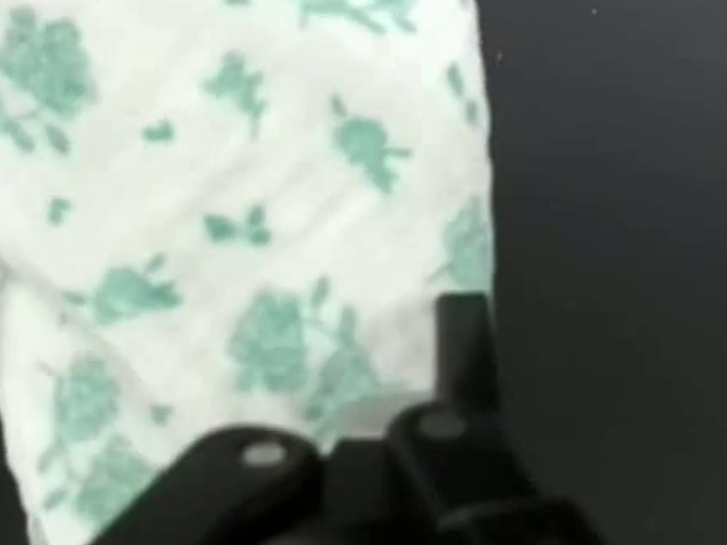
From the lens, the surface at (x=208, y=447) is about 5 in away.
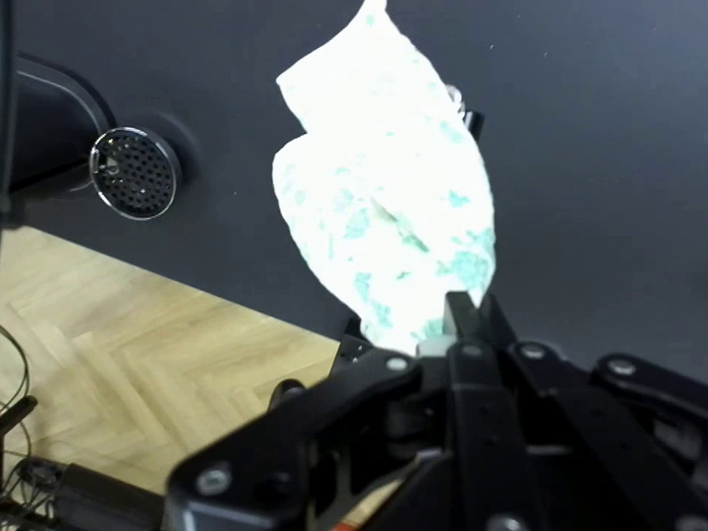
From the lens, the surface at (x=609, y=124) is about 18 in away.
